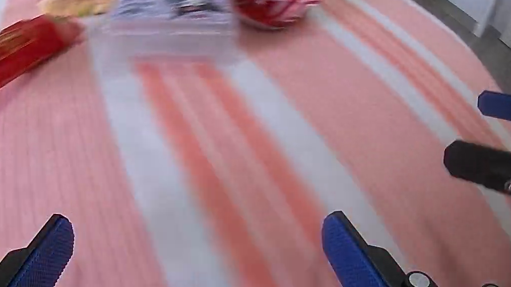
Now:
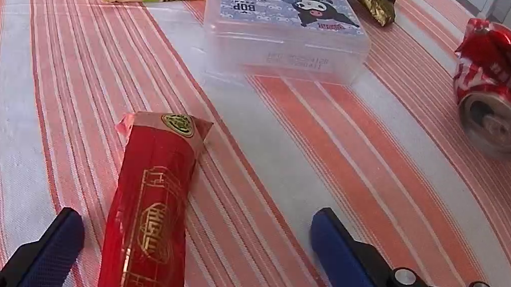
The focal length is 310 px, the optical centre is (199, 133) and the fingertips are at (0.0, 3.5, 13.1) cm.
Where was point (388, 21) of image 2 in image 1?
[295, 16]
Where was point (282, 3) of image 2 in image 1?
[166, 4]
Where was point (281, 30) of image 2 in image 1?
[155, 24]
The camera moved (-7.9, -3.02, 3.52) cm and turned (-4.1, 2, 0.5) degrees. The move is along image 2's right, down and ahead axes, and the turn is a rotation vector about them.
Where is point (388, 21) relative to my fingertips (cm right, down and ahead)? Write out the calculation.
Match in image 1: (295, 16)
Lens distortion: too large to triangulate
Depth by eye ≈ 20.7 cm
Right of the camera ≈ 15.5 cm
Down from the camera ≈ -9.2 cm
From the fingertips = (right, down, depth) - fingertips = (15.5, -9.2, 20.7) - (0.0, 3.5, 13.1) = (15.5, -12.7, 7.6) cm
Between the fingers? no
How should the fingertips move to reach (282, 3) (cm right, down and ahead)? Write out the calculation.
Match in image 1: (166, 4)
Lens distortion: too large to triangulate
Depth by eye ≈ 15.7 cm
Right of the camera ≈ 4.7 cm
Down from the camera ≈ -7.2 cm
From the fingertips = (right, down, depth) - fingertips = (4.7, -7.2, 15.7) - (0.0, 3.5, 13.1) = (4.7, -10.7, 2.6) cm
Between the fingers? no
